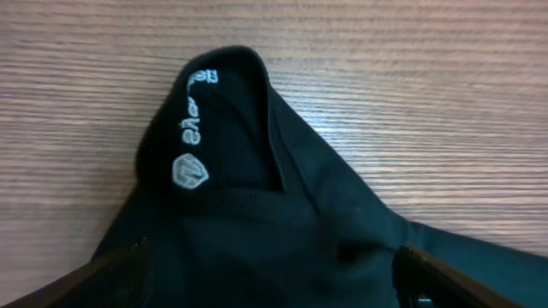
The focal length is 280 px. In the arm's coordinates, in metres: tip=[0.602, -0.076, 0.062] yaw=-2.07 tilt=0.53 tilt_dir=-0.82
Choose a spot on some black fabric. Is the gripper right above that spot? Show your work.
Black fabric: pixel (280, 236)
Where the gripper would land: (254, 221)
Offset right in the picture ≈ 0.015 m
Offset up in the picture ≈ -0.009 m
Picture right, in the arm's axes = (cos(yaw), sin(yaw)) = (cos(-2.07), sin(-2.07)) = (-0.479, -0.878)
Picture up, in the arm's axes = (-sin(yaw), cos(yaw)) = (0.878, -0.479)
Move = offset right · picture right + offset up · picture up = 0.015 · (-0.479, -0.878) + (-0.009) · (0.878, -0.479) = (-0.015, -0.009) m
Goal = tip + move = (0.602, -0.076) + (-0.015, -0.009) = (0.587, -0.085) m
Distance to move = √((-0.015)² + (-0.009)²) = 0.017 m
Lined up (within 0.02 m)? 0.017 < 0.02, so yes
